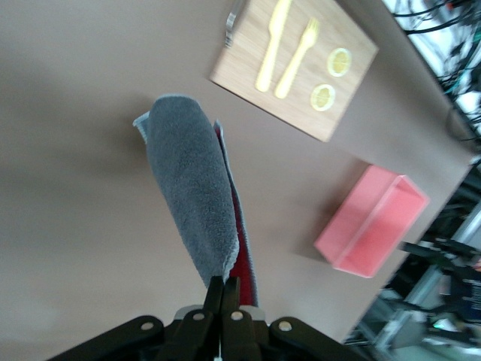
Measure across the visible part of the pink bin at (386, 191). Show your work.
Actual size ≈ 33.6 cm
Edges: (337, 268), (405, 175)
Apparent size = √((405 - 337)² + (268 - 175)²) = 115 px
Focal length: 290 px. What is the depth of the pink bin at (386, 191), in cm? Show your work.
Depth = focal length · actual size / apparent size = 290 · 33.6 / 115 = 84.7 cm
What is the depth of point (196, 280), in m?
0.727
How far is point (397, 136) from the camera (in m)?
0.871
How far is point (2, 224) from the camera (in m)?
0.460
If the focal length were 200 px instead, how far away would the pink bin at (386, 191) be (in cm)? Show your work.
Depth = focal length · actual size / apparent size = 200 · 33.6 / 115 = 58.4 cm
